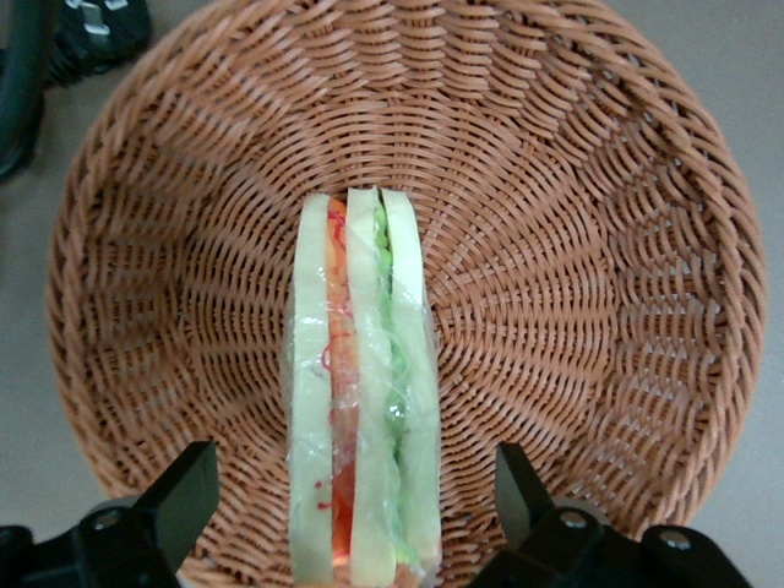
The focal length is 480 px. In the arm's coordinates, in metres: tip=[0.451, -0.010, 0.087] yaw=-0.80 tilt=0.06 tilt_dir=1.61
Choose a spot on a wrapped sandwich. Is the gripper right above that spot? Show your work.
Wrapped sandwich: at (363, 404)
Spot straight below the gripper: (360, 452)
Gap right in the image ≈ 0.003 m
Gap up in the image ≈ 0.020 m
Image right, in the arm's axes = (cos(yaw), sin(yaw)) = (cos(-0.80), sin(-0.80)) = (0.697, -0.717)
Image up, in the arm's axes = (-sin(yaw), cos(yaw)) = (0.717, 0.697)
Move = gap right × image right + gap up × image up = 0.003 × (0.697, -0.717) + 0.020 × (0.717, 0.697) = (0.016, 0.012) m
Goal = tip + move = (0.451, -0.010) + (0.016, 0.012) = (0.467, 0.002) m
Distance to move = √(0.016² + 0.012²) = 0.02000 m
Lined up (within 0.02 m)? 0.02000 ≥ 0.02, so no
